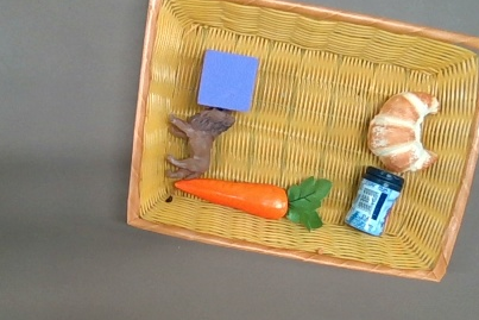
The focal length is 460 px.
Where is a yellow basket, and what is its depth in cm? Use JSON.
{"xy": [332, 64], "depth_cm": 56.8}
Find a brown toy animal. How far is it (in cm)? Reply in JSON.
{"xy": [207, 124], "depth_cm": 55.5}
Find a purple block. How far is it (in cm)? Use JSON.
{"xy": [228, 74], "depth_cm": 51.2}
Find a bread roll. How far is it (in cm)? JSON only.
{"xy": [395, 143], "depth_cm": 54.3}
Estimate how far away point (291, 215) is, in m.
0.58
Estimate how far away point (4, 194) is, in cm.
60.9
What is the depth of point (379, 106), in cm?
57.6
